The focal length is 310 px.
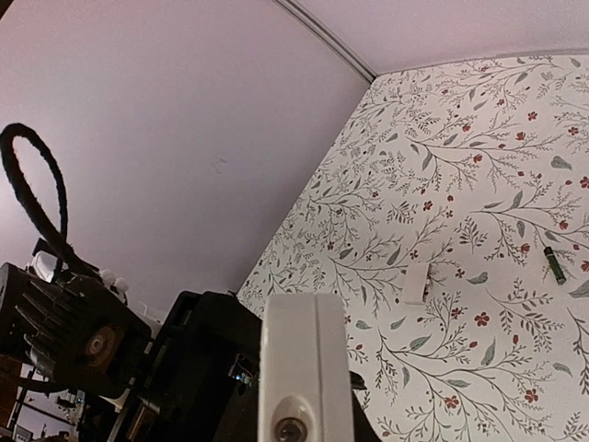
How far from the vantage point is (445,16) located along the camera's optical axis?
45.8 cm

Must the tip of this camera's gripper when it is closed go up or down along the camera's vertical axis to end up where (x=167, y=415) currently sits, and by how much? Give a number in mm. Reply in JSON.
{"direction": "down", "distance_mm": 41}

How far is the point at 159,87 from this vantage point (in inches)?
25.36

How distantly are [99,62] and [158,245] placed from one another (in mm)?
476

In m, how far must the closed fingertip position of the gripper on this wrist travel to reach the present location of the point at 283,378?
0.040

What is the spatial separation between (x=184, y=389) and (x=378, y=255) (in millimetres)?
391

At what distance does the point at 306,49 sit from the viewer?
761 mm

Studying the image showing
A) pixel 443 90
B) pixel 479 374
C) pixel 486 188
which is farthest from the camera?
pixel 443 90

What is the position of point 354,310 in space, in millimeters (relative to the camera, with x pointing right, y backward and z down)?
(89, -457, 137)

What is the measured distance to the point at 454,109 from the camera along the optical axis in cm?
48.7

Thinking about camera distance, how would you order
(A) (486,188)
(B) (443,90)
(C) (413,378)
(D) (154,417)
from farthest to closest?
(B) (443,90), (A) (486,188), (C) (413,378), (D) (154,417)

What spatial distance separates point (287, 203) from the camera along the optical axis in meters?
0.840

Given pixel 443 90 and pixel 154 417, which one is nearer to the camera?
pixel 154 417

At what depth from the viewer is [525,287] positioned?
0.266 m

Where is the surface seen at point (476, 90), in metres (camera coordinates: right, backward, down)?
(0.317, -0.458, -0.227)

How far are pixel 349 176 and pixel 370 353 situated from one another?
1.246 ft

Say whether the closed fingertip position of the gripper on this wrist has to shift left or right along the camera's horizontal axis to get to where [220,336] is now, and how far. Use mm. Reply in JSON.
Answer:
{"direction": "left", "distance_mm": 39}

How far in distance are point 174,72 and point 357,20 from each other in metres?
0.449

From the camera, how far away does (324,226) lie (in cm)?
63.5

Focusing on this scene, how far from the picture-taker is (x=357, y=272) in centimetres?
49.4

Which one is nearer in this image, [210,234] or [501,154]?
[501,154]

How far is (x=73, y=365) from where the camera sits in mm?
71

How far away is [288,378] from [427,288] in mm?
362

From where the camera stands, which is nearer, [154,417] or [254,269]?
[154,417]

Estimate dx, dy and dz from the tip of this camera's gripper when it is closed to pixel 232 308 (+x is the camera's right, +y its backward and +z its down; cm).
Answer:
(-3.2, -5.6, -0.9)

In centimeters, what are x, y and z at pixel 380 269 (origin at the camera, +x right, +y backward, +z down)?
(12.8, -45.8, 7.4)

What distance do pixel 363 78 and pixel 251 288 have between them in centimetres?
66.0
